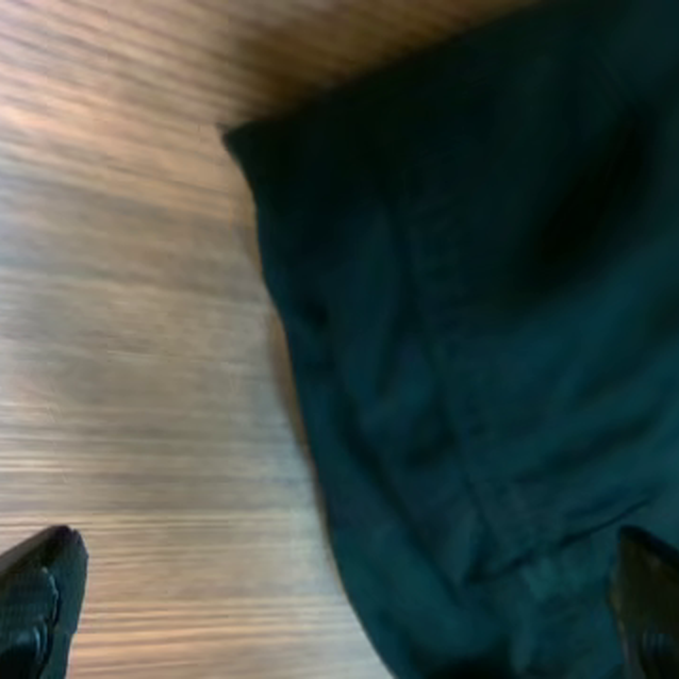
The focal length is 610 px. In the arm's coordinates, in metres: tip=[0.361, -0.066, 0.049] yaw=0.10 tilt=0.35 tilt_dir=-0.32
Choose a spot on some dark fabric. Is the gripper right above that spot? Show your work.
Dark fabric: pixel (606, 234)
Spot straight below the gripper: (264, 345)
Offset right in the image: about 0.090 m
Offset up in the image: about 0.016 m
Image right, in the arm's axes = (cos(yaw), sin(yaw)) = (cos(0.10), sin(0.10)) = (0.995, 0.100)
Image up, in the arm's axes = (-sin(yaw), cos(yaw)) = (-0.100, 0.995)
Move = offset right * image right + offset up * image up = 0.090 * (0.995, 0.100) + 0.016 * (-0.100, 0.995) = (0.088, 0.025) m
Target = tip + move = (0.361, -0.066) + (0.088, 0.025) = (0.449, -0.041) m
Length of the move = sqrt(0.088^2 + 0.025^2) = 0.091 m
Lined up (within 0.02 m)? 0.091 >= 0.02, so no
